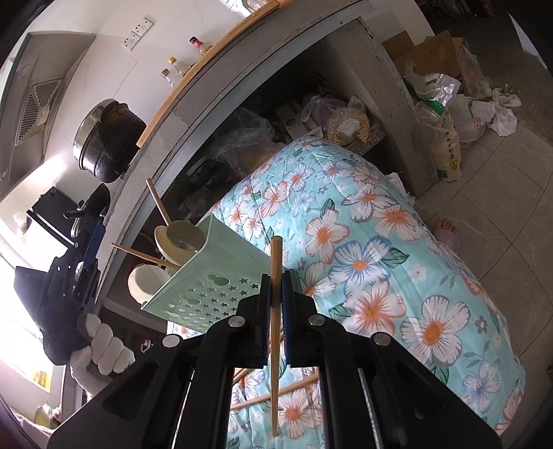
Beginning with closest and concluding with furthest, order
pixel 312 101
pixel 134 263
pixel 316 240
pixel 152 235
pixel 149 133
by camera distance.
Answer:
1. pixel 316 240
2. pixel 149 133
3. pixel 312 101
4. pixel 134 263
5. pixel 152 235

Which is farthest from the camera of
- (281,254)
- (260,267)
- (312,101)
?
(312,101)

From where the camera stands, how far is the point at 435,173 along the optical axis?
0.63m

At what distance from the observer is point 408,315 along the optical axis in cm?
15.6

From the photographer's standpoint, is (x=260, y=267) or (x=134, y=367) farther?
(x=260, y=267)

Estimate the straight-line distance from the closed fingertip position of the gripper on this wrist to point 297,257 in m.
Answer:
0.17

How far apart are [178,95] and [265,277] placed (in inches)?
16.94

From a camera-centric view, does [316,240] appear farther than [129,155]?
No

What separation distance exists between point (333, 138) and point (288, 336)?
615 mm

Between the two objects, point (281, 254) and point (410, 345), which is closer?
point (281, 254)

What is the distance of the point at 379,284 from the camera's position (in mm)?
190

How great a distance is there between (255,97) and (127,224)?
73.4 cm

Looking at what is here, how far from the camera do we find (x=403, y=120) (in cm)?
49.1

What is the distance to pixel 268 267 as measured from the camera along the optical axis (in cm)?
25.1

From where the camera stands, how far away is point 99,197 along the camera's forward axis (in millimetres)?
725

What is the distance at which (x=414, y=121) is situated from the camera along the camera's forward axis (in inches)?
19.50

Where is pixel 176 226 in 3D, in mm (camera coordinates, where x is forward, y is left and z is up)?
(232, 115, 3)

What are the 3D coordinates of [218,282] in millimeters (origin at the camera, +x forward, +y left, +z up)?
(221, 60, -59)

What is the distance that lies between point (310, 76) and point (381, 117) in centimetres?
40.6

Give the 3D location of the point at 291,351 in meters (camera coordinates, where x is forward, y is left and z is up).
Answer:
(0.069, -0.006, -0.045)

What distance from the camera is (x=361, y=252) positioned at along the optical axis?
0.726 feet

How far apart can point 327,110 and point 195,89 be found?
0.43 meters

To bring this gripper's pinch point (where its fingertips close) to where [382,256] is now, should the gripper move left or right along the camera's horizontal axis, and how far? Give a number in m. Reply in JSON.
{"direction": "right", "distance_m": 0.111}

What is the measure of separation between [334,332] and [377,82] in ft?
1.99

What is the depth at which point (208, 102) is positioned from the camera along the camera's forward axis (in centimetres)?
36.9

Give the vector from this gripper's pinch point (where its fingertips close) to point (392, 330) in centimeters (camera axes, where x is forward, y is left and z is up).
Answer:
(3.0, -10.9, -5.8)

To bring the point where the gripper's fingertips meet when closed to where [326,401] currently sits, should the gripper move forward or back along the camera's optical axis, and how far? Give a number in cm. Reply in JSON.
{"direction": "back", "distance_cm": 8.3}
